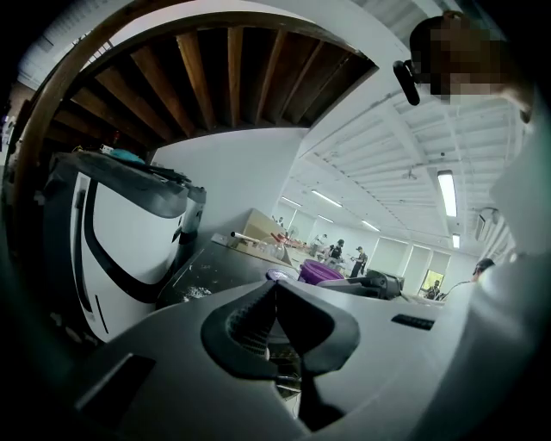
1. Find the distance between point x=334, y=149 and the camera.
~2.01 m
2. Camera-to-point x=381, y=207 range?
~3.09 m
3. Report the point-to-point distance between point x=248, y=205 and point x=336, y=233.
~4.60 m
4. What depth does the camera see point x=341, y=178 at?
~2.66 m
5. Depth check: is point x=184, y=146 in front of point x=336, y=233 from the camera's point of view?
Yes
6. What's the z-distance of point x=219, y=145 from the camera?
~1.42 m
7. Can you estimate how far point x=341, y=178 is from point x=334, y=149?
~0.85 m
